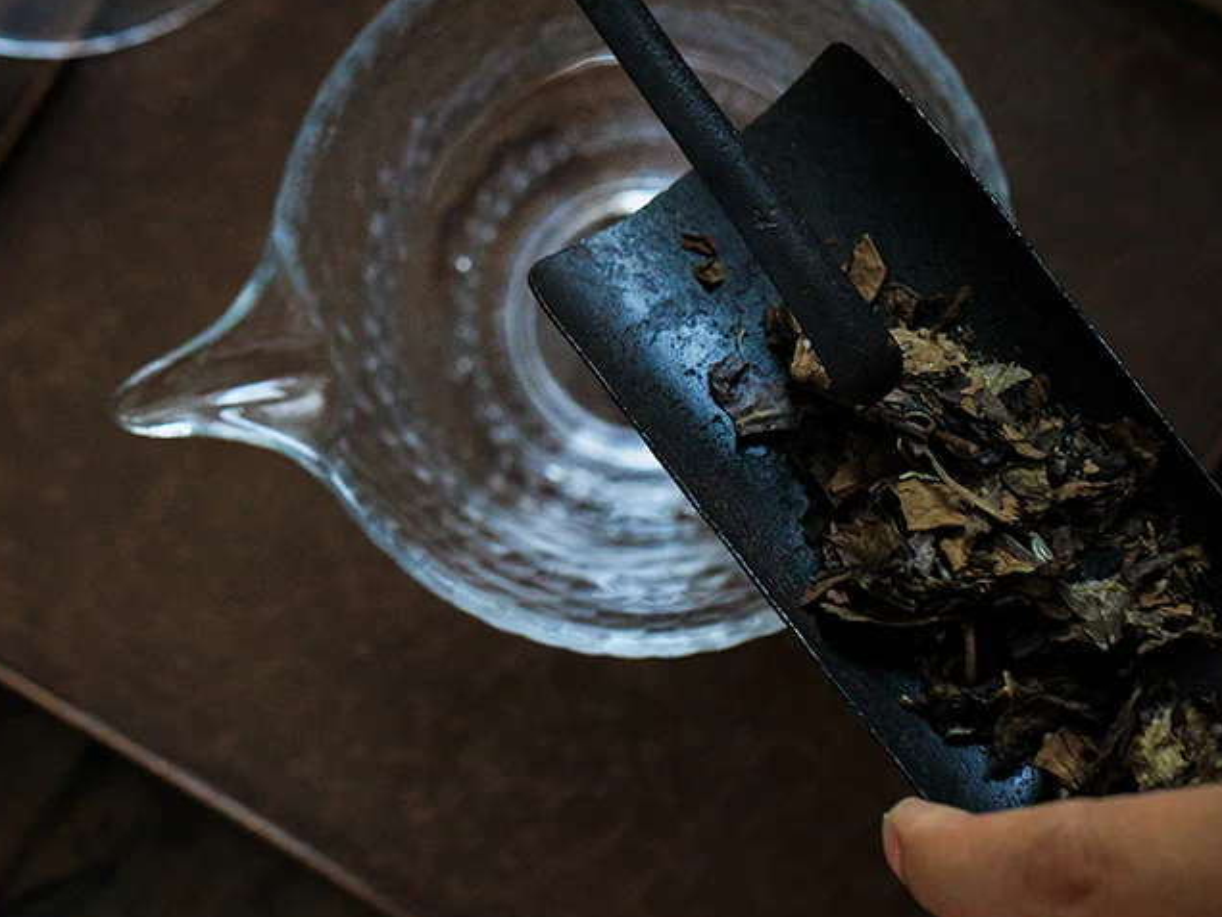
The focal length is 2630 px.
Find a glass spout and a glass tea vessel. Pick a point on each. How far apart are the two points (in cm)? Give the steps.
Glass spout: at (241, 379), depth ~ 34.4 cm
Glass tea vessel: at (454, 258), depth ~ 38.0 cm
Offset in the image plane ~ 3.2 cm
Depth offset = 38.0 - 34.4 = 3.6 cm
Distance = sqrt(offset in the image plane**2 + depth offset**2) = sqrt(3.2**2 + 3.6**2) = 4.8 cm
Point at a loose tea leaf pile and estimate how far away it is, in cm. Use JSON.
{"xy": [1000, 548], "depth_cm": 31.0}
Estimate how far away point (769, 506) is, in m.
0.33
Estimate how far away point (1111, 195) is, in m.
0.37
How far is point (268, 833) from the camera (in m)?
0.37
